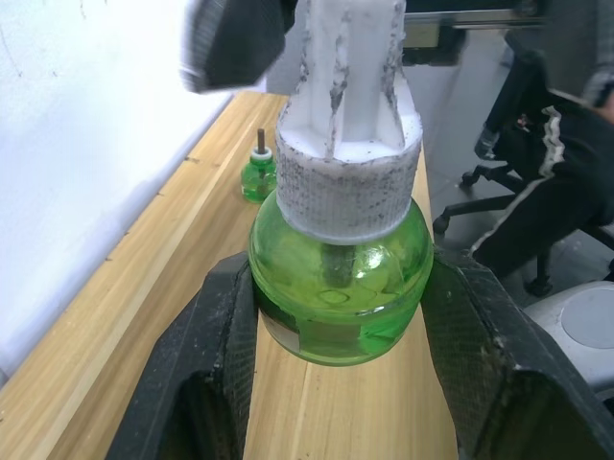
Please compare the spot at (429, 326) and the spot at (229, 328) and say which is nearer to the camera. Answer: The spot at (229, 328) is nearer.
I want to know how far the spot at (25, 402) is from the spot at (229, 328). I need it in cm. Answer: That's roughly 25.3 centimetres.
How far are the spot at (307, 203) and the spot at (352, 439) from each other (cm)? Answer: Roughly 21.1 centimetres.
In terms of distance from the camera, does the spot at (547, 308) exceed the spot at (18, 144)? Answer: Yes
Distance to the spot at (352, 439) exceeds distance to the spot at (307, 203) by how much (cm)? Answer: The gap is 16.2 centimetres.
